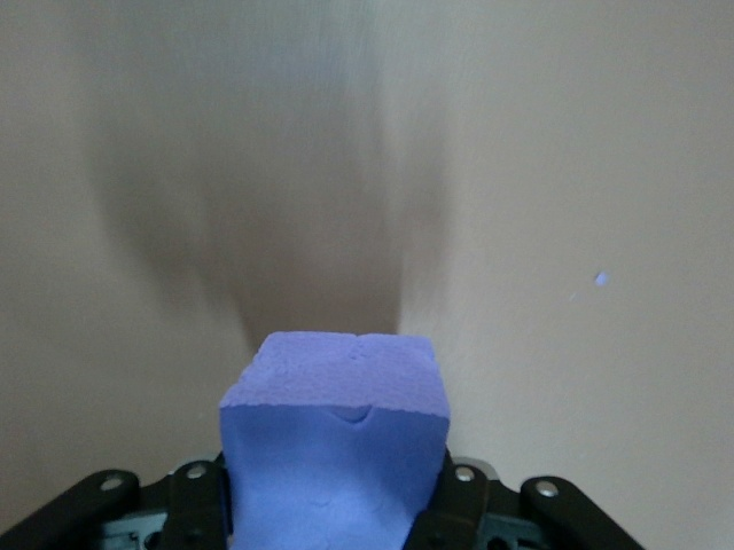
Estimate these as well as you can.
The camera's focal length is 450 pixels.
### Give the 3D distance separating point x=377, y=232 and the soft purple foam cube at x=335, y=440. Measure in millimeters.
roughly 100 millimeters

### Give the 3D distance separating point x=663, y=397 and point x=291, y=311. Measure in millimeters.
roughly 189 millimeters

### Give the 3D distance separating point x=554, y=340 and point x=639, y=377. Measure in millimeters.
roughly 50 millimeters

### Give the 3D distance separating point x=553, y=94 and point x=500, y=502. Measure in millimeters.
roughly 155 millimeters

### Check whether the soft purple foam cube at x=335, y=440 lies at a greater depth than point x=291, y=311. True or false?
false

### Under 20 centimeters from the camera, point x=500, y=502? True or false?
true

